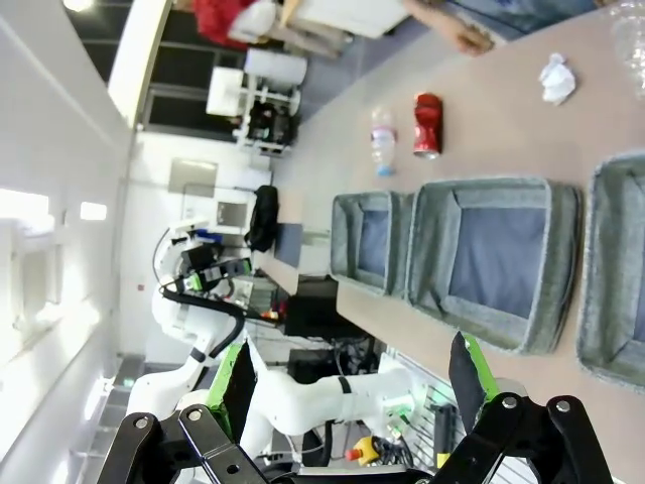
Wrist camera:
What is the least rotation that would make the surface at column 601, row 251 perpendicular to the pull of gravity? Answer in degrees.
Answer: About 89°.
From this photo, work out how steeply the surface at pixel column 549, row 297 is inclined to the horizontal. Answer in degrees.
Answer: About 88°.
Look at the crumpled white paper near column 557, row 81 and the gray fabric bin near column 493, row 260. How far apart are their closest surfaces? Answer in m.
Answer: About 0.12 meters.
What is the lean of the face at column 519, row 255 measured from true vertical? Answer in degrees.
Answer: About 88°.
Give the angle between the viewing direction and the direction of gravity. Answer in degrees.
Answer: About 69°.
